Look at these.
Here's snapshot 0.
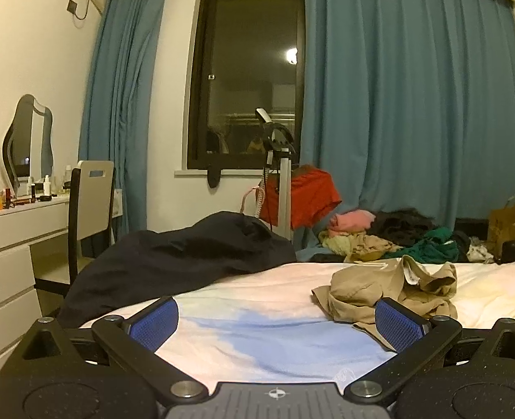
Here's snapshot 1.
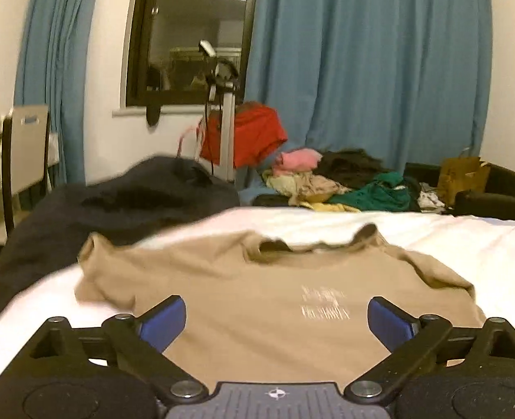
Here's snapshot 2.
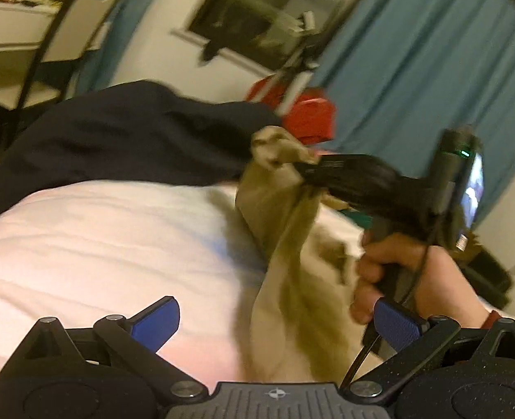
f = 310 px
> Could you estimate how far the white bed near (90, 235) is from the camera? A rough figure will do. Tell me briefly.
Around 272 mm.
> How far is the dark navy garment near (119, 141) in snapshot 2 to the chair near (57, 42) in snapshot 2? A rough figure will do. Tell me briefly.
About 890 mm, straight-line.
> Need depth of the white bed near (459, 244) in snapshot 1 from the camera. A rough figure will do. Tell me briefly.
603 mm or so.
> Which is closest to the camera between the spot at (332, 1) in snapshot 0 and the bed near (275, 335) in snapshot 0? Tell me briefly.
That would be the bed near (275, 335) in snapshot 0.
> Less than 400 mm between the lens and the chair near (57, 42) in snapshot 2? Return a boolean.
False
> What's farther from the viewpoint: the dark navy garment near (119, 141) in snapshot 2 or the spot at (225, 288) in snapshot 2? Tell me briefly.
The dark navy garment near (119, 141) in snapshot 2.
